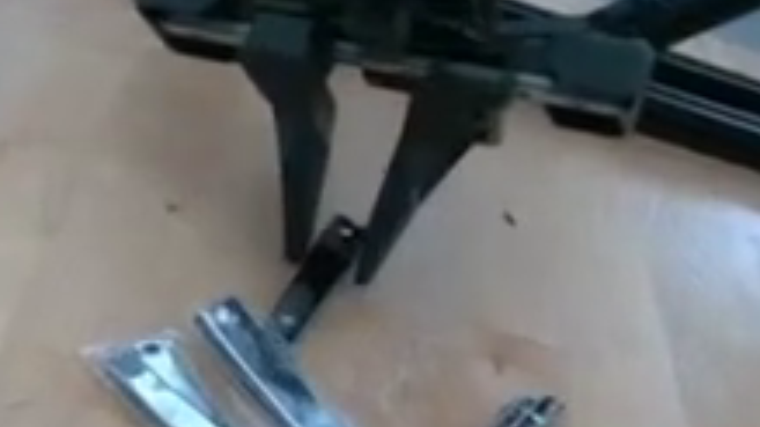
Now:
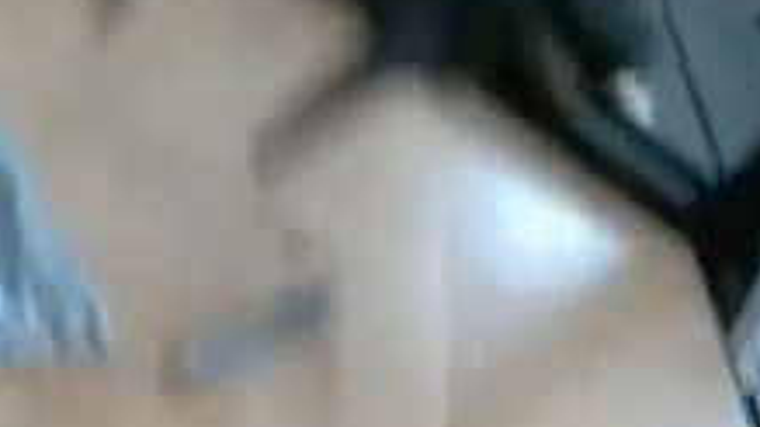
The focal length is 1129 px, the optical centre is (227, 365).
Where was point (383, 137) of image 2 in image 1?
[572, 214]
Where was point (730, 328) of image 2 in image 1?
out of view
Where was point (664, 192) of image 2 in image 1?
out of view
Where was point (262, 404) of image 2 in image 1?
out of view
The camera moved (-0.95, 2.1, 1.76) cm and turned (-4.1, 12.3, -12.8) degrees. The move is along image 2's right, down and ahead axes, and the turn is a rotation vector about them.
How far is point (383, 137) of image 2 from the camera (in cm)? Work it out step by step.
In image 1: (572, 214)
Lens distortion: small
Corrected for the turn = (572, 214) rotated by (4.1, -12.3, 12.8) degrees = (356, 191)
Shift in y = 191 - 137 = 54 px
Pixels from centre = 191 - 365 = -174 px
Depth = (focal length * move down - pixels from centre * move ahead) / shift = (1129 * 2.1 - (-174) * 1.76) / 54 = (2370.9 - (-306.24)) / 54 = 2677.14 / 54 = 49.6 cm
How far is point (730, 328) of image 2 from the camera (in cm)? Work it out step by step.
In image 1: out of view, so can't triangulate
Depth: about 58.3 cm
